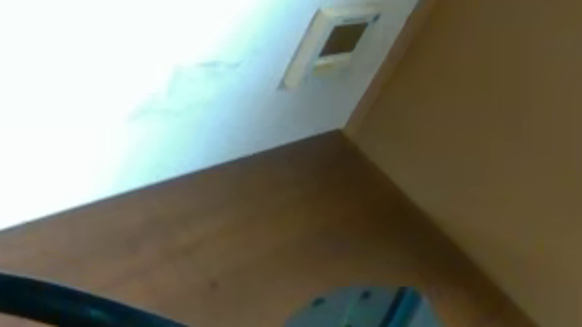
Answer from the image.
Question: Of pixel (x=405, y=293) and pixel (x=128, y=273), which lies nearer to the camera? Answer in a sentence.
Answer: Out of pixel (x=405, y=293) and pixel (x=128, y=273), closest to the camera is pixel (x=405, y=293).

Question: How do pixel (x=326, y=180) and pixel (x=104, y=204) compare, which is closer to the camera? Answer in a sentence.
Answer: In the comparison between pixel (x=326, y=180) and pixel (x=104, y=204), the closer to the camera is pixel (x=104, y=204).

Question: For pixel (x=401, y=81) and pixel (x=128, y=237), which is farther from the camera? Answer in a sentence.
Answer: Given pixel (x=401, y=81) and pixel (x=128, y=237), the farther one from the lens is pixel (x=401, y=81).

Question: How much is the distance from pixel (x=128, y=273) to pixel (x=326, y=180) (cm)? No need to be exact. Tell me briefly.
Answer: Straight-line distance, pixel (x=128, y=273) to pixel (x=326, y=180): 37 centimeters.

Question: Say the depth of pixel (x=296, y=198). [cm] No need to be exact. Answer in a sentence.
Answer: The distance between the lens and pixel (x=296, y=198) is 97 centimeters.

